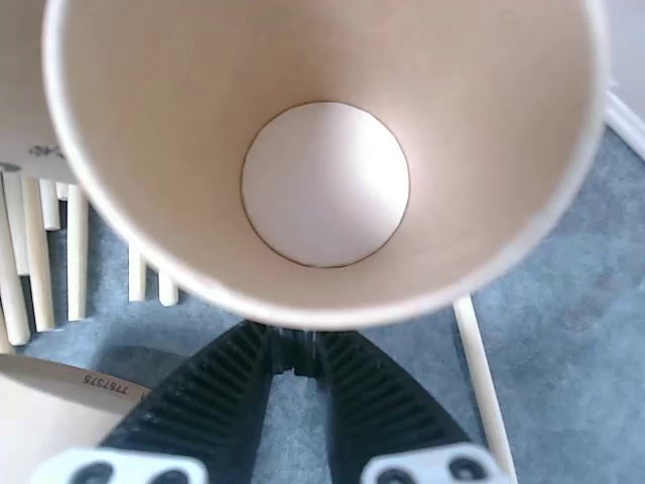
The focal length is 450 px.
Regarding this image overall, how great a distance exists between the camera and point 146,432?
0.265ft

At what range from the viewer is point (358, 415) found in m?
0.090

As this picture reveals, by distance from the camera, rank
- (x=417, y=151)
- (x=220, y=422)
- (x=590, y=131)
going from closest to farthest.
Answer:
(x=590, y=131) → (x=220, y=422) → (x=417, y=151)

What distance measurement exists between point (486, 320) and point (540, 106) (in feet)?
0.271

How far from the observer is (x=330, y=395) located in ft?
0.316

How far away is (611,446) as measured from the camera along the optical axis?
0.441 feet

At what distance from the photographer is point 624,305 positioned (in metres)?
0.142

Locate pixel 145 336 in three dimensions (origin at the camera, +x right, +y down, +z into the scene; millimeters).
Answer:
(-58, 29, 142)

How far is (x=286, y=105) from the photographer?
135mm

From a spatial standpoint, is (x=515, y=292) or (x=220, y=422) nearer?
(x=220, y=422)

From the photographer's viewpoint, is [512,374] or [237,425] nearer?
[237,425]

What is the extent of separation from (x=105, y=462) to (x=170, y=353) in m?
0.071

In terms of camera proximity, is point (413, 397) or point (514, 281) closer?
point (413, 397)

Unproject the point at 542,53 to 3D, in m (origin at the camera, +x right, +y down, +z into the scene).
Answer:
(0.034, -0.030, 0.074)

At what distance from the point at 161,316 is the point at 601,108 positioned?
12.8 cm

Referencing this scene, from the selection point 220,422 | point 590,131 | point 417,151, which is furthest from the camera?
point 417,151

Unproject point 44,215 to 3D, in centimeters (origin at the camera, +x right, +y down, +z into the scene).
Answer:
(-9.3, -0.9, 14.7)

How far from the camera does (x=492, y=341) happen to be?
14.1cm

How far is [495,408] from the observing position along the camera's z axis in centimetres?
13.2

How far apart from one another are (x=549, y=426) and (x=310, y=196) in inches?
3.90

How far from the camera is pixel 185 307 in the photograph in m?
0.144
